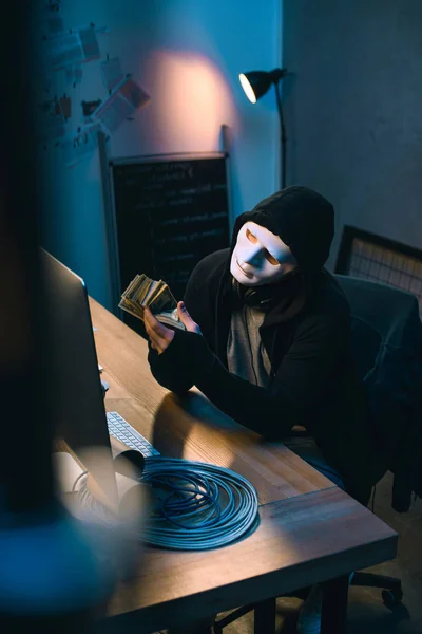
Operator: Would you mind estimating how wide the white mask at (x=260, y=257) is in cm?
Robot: roughly 17 cm
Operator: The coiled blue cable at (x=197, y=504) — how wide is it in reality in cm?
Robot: roughly 29 cm
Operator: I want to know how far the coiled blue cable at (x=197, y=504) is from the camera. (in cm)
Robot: roughly 264 cm
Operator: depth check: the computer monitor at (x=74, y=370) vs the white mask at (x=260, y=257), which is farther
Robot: the white mask
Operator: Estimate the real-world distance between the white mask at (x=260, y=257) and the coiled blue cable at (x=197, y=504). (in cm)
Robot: roughly 81 cm
